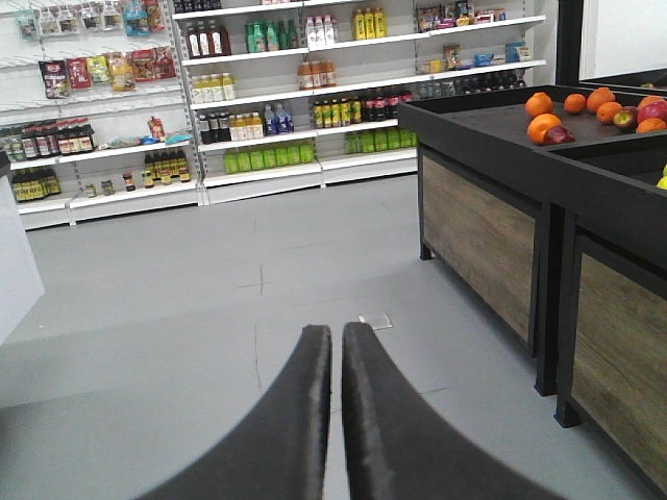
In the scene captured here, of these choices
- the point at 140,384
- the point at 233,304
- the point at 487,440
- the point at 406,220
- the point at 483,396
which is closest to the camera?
the point at 487,440

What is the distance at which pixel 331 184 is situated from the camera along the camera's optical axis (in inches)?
159.27

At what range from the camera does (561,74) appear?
7.619 ft

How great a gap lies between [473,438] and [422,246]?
1.22 metres

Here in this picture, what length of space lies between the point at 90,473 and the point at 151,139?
291.8cm

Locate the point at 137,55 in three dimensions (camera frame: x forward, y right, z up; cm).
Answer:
(384.5, -143.1, 131.8)

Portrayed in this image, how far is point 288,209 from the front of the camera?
11.733 feet

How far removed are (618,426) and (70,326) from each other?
2116 millimetres

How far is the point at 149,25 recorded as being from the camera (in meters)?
3.81

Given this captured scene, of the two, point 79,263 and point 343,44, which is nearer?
point 79,263

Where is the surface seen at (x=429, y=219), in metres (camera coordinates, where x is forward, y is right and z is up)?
(2.327, 0.444, 0.066)

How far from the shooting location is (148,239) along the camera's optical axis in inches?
130.21

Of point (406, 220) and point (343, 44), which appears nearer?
point (406, 220)

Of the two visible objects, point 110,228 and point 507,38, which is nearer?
point 110,228

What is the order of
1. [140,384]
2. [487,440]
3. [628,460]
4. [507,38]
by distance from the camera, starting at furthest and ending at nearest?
[507,38]
[140,384]
[487,440]
[628,460]

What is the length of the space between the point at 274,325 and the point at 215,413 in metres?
0.53

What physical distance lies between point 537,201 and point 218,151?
123.25 inches

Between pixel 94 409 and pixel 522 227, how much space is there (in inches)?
57.62

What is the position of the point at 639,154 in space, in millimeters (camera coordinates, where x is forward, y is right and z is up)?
(1212, 718, 185)

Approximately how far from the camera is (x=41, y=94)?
3.87m

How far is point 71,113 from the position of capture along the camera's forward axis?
12.842 ft

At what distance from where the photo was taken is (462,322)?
1.95m

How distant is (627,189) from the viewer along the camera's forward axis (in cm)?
93.3
